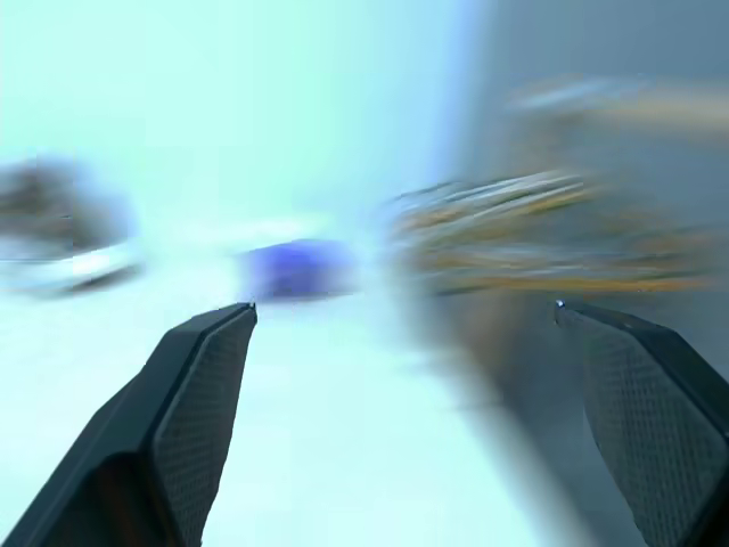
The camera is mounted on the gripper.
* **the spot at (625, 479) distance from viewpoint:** 7.8 centimeters.
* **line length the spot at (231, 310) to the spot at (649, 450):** 8.0 centimeters.
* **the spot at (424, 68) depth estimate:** 79.5 centimeters.
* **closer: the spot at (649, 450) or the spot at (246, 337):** The spot at (649, 450).
